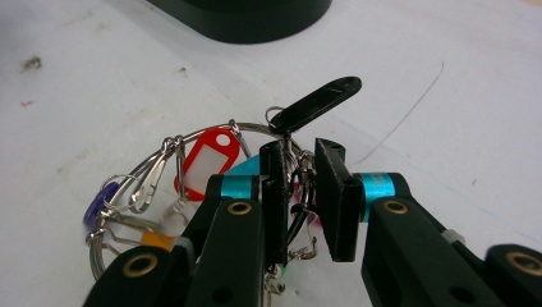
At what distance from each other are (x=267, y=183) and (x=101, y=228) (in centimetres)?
13.2

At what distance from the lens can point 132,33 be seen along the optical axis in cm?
27.6

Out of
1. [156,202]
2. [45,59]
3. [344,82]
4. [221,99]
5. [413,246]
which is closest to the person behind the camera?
[413,246]

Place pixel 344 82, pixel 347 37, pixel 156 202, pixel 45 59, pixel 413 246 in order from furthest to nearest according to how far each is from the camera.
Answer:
1. pixel 45 59
2. pixel 347 37
3. pixel 156 202
4. pixel 344 82
5. pixel 413 246

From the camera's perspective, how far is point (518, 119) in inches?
7.09

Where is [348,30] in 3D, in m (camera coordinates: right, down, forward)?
(0.069, -0.110, 0.245)

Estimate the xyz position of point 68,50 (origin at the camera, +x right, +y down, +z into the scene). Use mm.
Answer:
(-200, -103, 273)

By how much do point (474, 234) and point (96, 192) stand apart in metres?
0.228

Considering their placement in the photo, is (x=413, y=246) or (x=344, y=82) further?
(x=344, y=82)

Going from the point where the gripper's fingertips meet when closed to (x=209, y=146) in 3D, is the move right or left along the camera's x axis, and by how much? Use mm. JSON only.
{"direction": "left", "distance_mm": 45}

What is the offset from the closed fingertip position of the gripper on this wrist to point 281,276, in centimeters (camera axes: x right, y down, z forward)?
(-0.3, 5.6, 3.2)

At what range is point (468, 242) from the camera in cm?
14.5

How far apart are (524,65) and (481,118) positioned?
2.58 inches

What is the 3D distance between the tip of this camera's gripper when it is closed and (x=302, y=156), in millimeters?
22

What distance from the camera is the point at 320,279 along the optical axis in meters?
0.142

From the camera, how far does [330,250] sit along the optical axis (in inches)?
3.55

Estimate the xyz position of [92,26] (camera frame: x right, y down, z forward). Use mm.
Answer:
(-187, -135, 291)

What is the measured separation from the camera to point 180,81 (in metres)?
0.231

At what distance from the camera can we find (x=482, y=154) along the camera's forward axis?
0.170 metres

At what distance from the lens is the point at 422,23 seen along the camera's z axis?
9.43 inches

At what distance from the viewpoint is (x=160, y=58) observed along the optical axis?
0.250 meters

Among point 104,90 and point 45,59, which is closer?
point 104,90

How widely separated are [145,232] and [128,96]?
0.122 metres

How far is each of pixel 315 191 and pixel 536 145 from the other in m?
0.156

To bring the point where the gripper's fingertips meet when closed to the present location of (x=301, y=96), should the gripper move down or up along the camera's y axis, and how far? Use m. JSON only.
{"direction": "up", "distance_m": 0.051}

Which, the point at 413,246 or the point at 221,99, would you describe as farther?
the point at 221,99

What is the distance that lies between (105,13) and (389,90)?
0.305 m
